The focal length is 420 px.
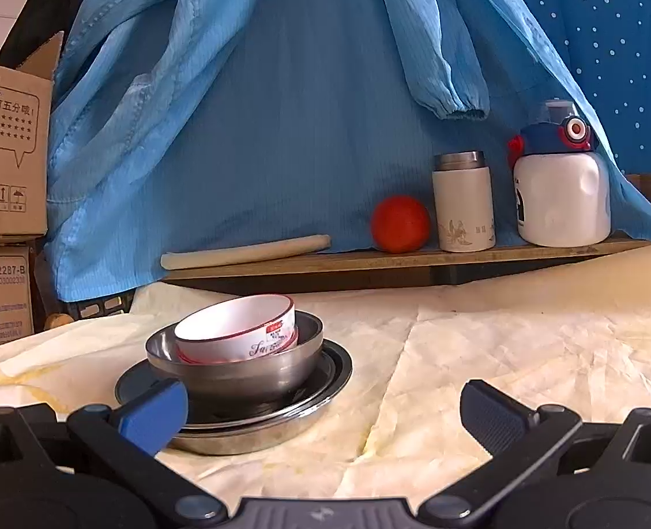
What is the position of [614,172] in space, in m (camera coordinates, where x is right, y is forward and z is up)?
(0.304, 0.367, 0.100)

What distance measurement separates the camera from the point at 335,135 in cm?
54.1

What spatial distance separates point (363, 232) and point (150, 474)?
49.8cm

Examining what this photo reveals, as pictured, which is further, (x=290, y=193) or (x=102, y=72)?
(x=290, y=193)

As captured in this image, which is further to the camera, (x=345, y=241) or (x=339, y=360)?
(x=345, y=241)

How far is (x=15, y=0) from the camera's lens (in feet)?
7.87

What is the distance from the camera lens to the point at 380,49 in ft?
1.52

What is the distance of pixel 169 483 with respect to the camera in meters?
0.06

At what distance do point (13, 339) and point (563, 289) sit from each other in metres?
0.62

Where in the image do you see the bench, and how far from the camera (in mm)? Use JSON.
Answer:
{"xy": [549, 341], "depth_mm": 332}

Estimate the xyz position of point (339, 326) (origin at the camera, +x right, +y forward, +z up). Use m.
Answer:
(0.015, 0.457, -0.066)

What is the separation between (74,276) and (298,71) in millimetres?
406

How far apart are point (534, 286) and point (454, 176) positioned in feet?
0.49

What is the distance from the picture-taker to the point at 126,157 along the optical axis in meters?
0.48

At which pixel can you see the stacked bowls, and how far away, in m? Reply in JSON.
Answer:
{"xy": [234, 344], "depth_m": 0.254}

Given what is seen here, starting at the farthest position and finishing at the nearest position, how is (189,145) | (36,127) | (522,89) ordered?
(189,145), (522,89), (36,127)

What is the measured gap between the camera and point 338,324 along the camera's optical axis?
46.4 cm

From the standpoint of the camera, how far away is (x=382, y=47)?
1.518 ft

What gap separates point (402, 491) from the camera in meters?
0.18
